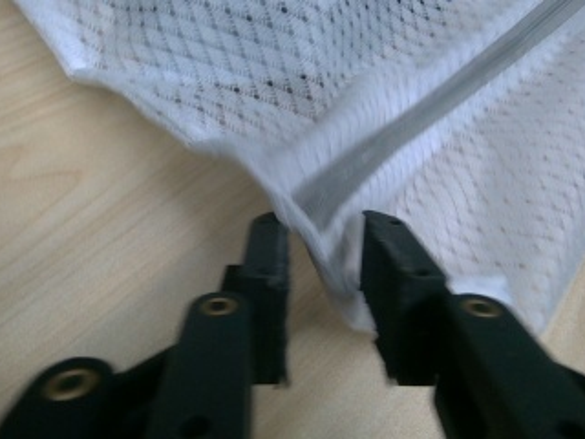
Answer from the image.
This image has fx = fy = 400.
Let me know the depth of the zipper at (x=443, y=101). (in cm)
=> The range from the camera to the zipper at (x=443, y=101) is 16.4 cm.
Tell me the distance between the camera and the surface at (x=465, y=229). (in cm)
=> From the look of it, the surface at (x=465, y=229) is 14.6 cm from the camera.
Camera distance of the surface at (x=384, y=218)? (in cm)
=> The picture puts the surface at (x=384, y=218) at a depth of 9.7 cm.
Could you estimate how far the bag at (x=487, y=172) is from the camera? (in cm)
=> The z-distance from the camera to the bag at (x=487, y=172) is 16.1 cm.
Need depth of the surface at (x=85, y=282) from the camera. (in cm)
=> Along the camera's viewing axis, the surface at (x=85, y=282) is 12.7 cm out.
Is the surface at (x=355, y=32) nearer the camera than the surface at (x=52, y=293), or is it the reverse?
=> Comparing the surface at (x=355, y=32) with the surface at (x=52, y=293), the nearer to the camera is the surface at (x=52, y=293).
